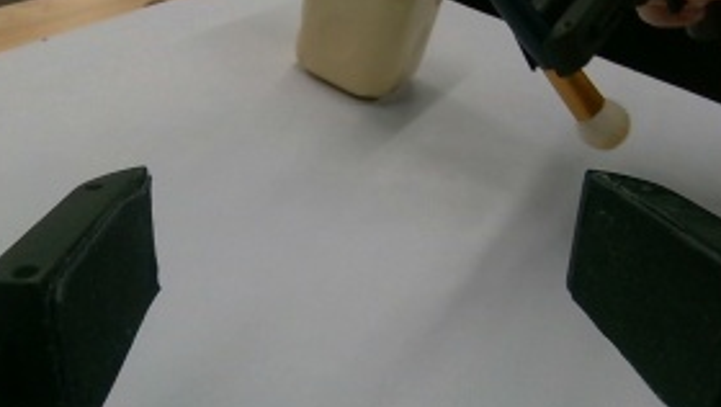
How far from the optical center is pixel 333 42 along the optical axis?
0.399 meters

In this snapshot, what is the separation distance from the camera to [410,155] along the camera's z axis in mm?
383

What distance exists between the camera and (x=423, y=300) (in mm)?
288

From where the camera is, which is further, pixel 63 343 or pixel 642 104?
pixel 642 104

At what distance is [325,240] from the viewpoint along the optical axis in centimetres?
30.3

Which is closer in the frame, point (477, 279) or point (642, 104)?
point (477, 279)

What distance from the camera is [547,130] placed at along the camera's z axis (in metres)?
0.451

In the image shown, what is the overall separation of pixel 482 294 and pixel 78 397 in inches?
9.94

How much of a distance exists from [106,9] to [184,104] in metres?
0.195

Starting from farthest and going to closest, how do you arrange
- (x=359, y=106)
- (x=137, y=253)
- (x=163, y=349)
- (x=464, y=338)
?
(x=359, y=106) > (x=464, y=338) > (x=163, y=349) > (x=137, y=253)

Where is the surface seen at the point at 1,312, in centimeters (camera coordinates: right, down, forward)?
(-4.4, 1.3, 6.4)

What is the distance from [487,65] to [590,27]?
0.275 m

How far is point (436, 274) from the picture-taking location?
30.4 cm

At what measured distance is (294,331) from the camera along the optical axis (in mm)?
254

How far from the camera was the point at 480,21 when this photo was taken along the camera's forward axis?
58.6 cm

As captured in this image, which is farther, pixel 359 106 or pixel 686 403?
pixel 359 106

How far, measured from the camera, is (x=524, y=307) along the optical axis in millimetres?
302

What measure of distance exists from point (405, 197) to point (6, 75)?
10.64 inches

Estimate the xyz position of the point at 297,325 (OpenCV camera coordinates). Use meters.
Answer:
(-0.030, 0.056, 0.257)

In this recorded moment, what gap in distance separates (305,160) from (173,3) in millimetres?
231

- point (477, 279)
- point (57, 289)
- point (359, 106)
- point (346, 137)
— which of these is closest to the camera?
point (57, 289)

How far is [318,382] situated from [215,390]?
0.142ft

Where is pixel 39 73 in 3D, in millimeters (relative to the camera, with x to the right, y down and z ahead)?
(-215, -87, 353)
